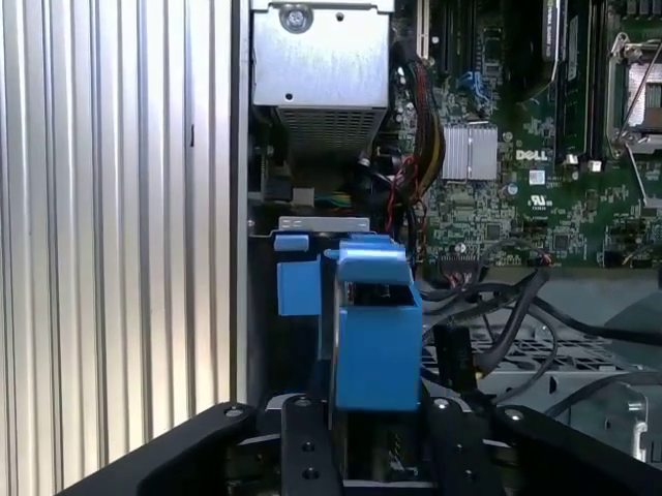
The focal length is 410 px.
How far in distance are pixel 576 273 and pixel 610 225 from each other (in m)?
0.048

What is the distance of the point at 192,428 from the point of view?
0.314ft

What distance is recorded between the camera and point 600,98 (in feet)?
1.083

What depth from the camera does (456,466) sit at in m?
0.080

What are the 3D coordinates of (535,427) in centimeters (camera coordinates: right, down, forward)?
(4.9, 4.2, 9.8)

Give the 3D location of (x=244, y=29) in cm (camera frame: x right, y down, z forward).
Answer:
(-3.8, -10.0, 18.1)

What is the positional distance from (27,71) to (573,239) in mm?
476

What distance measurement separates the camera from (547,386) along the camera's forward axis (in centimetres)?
26.2

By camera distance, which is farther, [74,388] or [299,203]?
[74,388]

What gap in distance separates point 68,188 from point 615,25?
47.1 cm

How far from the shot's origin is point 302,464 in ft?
0.263

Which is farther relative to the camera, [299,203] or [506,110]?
[506,110]

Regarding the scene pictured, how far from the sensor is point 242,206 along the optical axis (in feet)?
0.604

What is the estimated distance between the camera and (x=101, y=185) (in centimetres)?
34.1

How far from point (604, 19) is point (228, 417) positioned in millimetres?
408

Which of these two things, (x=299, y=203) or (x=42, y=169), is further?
(x=42, y=169)

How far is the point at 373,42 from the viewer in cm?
18.7
